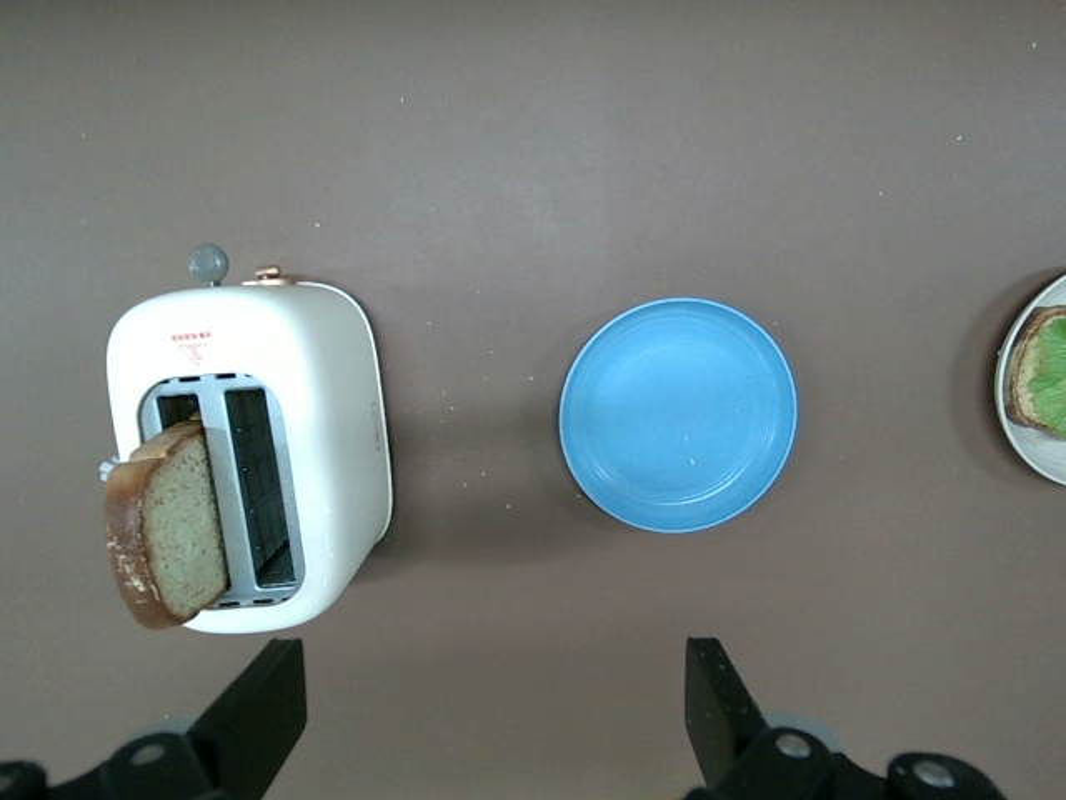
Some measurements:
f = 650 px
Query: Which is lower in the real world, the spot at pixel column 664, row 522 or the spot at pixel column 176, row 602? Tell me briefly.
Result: The spot at pixel column 664, row 522 is lower.
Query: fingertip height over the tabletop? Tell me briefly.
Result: I'd estimate 40 cm.
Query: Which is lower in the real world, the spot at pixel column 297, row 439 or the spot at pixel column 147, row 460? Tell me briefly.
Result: It's the spot at pixel column 297, row 439.
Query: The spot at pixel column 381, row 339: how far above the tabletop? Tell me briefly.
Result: It's 0 cm up.
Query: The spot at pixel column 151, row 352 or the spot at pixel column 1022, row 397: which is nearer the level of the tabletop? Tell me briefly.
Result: It's the spot at pixel column 1022, row 397.
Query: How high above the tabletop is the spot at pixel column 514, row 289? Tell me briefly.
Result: It's 0 cm up.
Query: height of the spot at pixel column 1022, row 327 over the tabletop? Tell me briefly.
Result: It's 2 cm up.
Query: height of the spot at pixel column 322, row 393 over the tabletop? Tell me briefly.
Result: Its height is 14 cm.
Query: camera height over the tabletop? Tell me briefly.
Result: The camera is at 55 cm.
